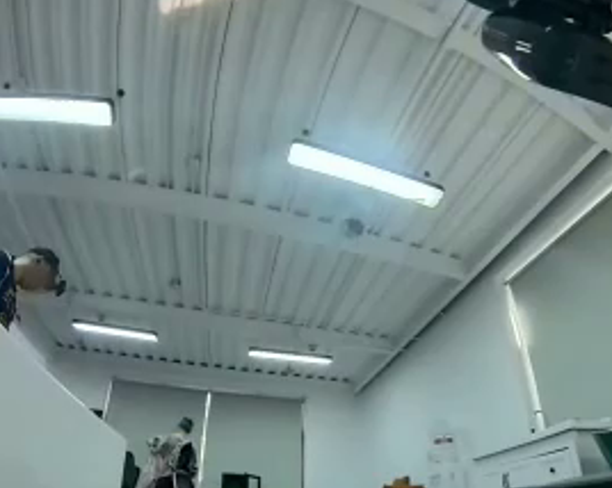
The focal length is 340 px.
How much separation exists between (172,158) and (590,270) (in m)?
3.49

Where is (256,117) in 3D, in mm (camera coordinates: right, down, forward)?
(-372, -930, 2735)

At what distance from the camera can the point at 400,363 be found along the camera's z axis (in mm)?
4641

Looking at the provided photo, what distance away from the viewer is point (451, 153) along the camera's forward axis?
2.75 metres

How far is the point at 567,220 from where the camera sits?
8.543ft

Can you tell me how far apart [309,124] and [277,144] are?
1.001ft

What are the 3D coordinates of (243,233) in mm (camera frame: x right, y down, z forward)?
(-609, -107, 3607)

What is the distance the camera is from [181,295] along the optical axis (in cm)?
440.5

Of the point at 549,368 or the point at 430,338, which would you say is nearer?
the point at 549,368

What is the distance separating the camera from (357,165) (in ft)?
8.22

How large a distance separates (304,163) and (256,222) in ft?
2.91

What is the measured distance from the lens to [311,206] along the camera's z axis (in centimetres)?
329.3

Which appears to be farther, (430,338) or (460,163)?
(430,338)

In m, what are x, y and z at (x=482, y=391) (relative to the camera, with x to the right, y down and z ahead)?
(1.726, 1.401, 2.932)

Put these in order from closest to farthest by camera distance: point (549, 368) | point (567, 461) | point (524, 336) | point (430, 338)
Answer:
point (567, 461) < point (549, 368) < point (524, 336) < point (430, 338)

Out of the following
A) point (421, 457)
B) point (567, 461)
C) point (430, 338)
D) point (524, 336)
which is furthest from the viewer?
point (430, 338)

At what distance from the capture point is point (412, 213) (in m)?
3.22

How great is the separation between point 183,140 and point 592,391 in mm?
3671

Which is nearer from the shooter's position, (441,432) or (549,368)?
(549,368)

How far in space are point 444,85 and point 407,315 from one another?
2932 millimetres

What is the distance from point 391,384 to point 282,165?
3.45 m

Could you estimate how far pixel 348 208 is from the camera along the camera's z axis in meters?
3.27

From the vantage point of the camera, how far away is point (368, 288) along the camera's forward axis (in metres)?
4.07
